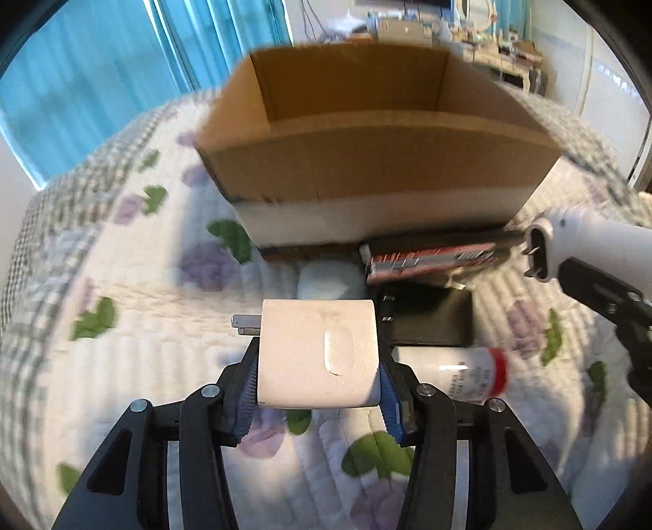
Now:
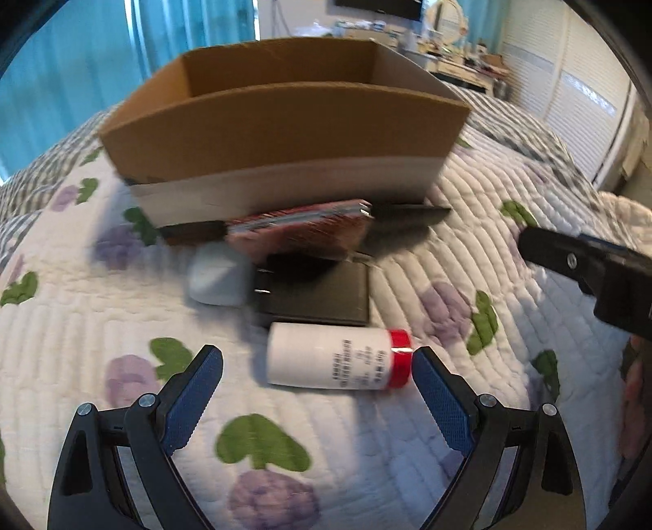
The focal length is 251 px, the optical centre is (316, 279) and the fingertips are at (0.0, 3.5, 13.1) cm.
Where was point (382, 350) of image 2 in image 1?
[488, 369]
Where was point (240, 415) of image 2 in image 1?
[365, 433]
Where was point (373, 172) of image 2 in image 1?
[470, 202]
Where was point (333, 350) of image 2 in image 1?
[452, 371]
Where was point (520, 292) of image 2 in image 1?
[581, 308]
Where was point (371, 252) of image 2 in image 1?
[465, 272]
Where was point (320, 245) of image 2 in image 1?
[431, 274]
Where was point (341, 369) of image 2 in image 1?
[456, 387]
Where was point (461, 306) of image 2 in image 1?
[538, 323]
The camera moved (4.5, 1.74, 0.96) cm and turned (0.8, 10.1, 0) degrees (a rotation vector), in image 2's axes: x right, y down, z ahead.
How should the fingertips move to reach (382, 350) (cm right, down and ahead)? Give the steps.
Same point in image 1: (488, 369)
Lens distortion: too large to triangulate
Estimated depth ≈ 12.1 cm
Right of the camera ≈ 3.3 cm
Down from the camera ≈ 3.6 cm
Offset = (right, down, depth) − fingertips = (3.3, 3.6, 12.1) − (0.0, 3.5, 13.1) = (3.3, 0.1, -1.0) cm
Between the fingers? maybe
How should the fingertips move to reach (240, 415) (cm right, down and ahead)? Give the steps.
Same point in image 1: (365, 433)
Lens distortion: too large to triangulate
Estimated depth ≈ 11.3 cm
Right of the camera ≈ -4.0 cm
Down from the camera ≈ 7.1 cm
Offset = (right, down, depth) − fingertips = (-4.0, 7.1, 11.3) − (0.0, 3.5, 13.1) = (-4.0, 3.6, -1.8) cm
Between the fingers? no
